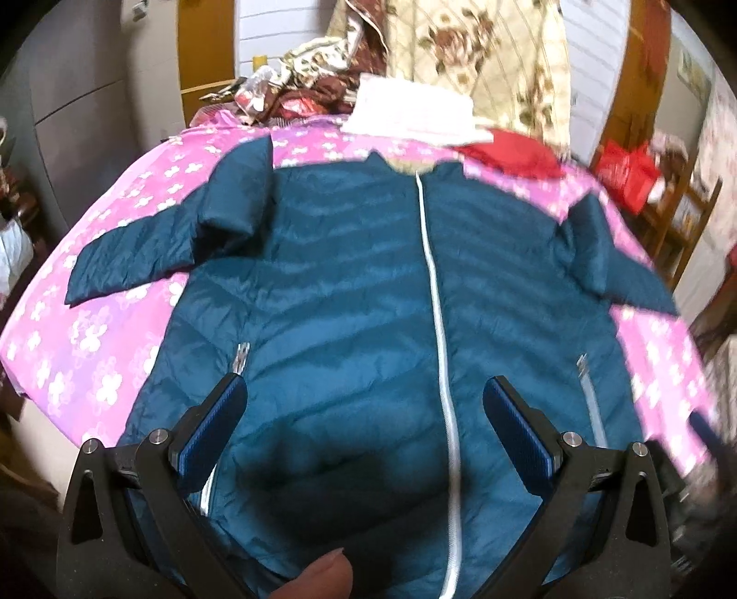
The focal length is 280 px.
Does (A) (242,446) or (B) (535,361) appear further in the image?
(B) (535,361)

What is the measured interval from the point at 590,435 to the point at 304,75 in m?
1.17

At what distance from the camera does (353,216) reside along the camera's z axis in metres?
0.38

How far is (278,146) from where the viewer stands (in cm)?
59.8

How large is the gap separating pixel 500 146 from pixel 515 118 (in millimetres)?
436

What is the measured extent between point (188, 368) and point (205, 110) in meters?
1.04

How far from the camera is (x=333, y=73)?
2.504 feet

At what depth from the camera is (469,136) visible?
66.8cm

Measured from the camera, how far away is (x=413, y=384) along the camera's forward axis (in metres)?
0.21

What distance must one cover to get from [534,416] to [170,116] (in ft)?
5.93

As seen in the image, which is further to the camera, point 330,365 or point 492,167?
point 492,167

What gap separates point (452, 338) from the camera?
0.25m

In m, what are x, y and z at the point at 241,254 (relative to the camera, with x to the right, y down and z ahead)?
(-0.146, -0.056, 0.308)

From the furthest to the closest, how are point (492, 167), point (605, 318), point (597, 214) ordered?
point (492, 167) → point (597, 214) → point (605, 318)

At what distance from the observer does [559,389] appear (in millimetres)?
217

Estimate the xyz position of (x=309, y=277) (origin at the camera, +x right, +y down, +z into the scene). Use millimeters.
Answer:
(-58, -26, 293)

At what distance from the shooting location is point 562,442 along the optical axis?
62 mm
